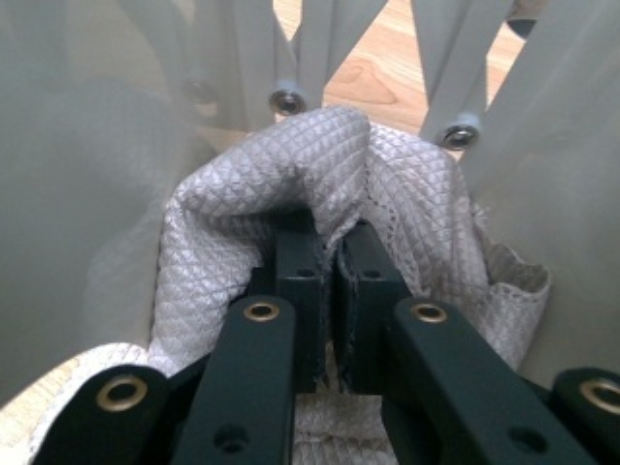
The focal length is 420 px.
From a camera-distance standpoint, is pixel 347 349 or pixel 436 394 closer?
pixel 436 394

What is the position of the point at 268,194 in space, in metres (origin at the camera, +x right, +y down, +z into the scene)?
(-0.009, -0.008, 0.091)

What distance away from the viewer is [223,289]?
0.302 feet

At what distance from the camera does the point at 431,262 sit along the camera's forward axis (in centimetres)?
10.3

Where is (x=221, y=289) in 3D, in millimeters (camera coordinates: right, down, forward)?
(-20, 13, 92)

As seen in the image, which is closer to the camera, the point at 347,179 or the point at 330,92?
the point at 347,179

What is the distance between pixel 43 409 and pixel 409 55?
0.606 ft

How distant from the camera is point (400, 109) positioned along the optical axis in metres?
0.171

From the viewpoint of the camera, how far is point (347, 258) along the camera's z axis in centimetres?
8.8

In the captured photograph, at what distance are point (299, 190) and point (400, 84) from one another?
0.107 metres

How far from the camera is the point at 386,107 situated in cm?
17.1

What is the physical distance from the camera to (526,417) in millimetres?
51

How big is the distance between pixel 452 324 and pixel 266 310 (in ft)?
0.100

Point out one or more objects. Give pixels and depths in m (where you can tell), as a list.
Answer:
- bunched white quilted cloth (264, 183): 0.090 m
- lattice (287, 99)

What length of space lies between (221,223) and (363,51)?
0.129 metres

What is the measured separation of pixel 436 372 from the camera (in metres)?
0.058

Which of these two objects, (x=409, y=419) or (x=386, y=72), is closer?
(x=409, y=419)

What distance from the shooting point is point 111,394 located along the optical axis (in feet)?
0.185
